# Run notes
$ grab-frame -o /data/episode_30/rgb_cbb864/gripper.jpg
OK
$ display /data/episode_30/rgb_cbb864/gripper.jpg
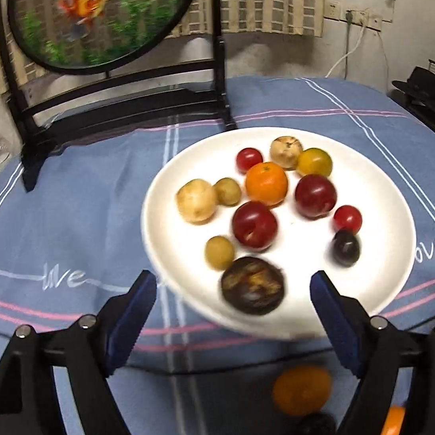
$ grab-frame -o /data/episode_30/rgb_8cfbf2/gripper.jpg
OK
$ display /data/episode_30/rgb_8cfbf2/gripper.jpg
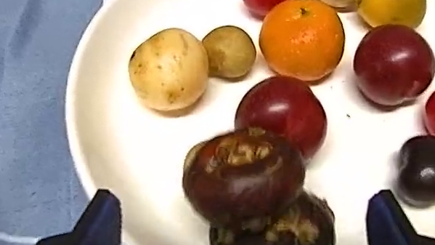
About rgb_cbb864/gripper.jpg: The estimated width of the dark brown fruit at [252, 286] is forty-three millimetres.
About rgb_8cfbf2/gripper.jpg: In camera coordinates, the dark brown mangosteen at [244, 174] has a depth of one hundred forty millimetres.
